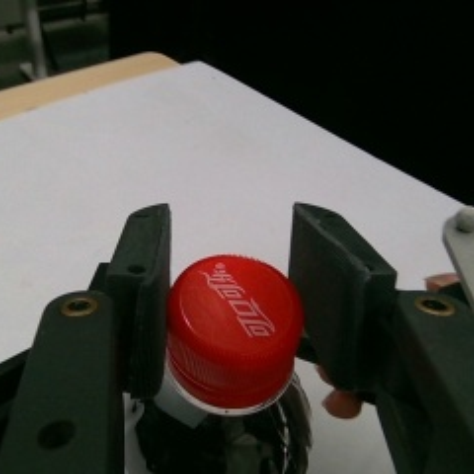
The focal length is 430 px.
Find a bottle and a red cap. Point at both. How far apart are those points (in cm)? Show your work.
Bottle: at (249, 392), depth ≈ 8.9 cm
Red cap: at (234, 324), depth ≈ 9.1 cm
Offset in the image plane ≈ 1.4 cm
Depth offset = 9.1 − 8.9 = 0.2 cm
Total distance = √(offset in the image plane² + depth offset²) = √(1.4² + 0.2²) = 1.4 cm
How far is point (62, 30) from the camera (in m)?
2.048
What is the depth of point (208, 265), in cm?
10.4
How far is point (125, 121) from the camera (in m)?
0.492
